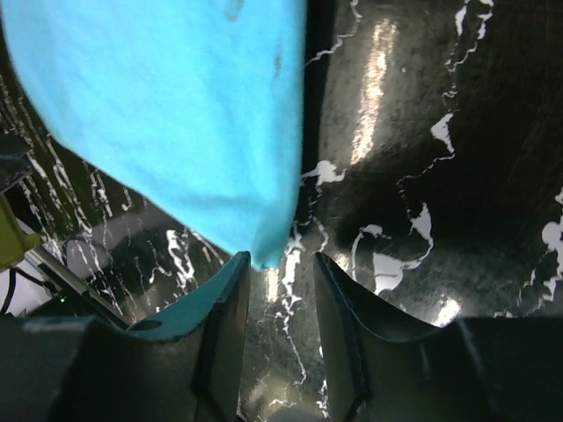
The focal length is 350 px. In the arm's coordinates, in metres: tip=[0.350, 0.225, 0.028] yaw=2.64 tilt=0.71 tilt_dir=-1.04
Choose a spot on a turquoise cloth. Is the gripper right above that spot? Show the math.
Turquoise cloth: pixel (174, 94)
Going straight down, the gripper lands at: (305, 239)
Error right in the picture: about -0.056 m
Error up in the picture: about 0.063 m
Picture right, in the arm's axes = (cos(yaw), sin(yaw)) = (cos(2.64), sin(2.64)) = (-0.877, 0.481)
Picture up, in the arm's axes = (-sin(yaw), cos(yaw)) = (-0.481, -0.877)
Move = error right * picture right + error up * picture up = -0.056 * (-0.877, 0.481) + 0.063 * (-0.481, -0.877) = (0.019, -0.082) m
Target = tip + move = (0.350, 0.225) + (0.019, -0.082) = (0.369, 0.143) m
Length of the move = sqrt(0.019^2 + (-0.082)^2) = 0.084 m
Lined up (within 0.02 m)? 0.084 >= 0.02, so no
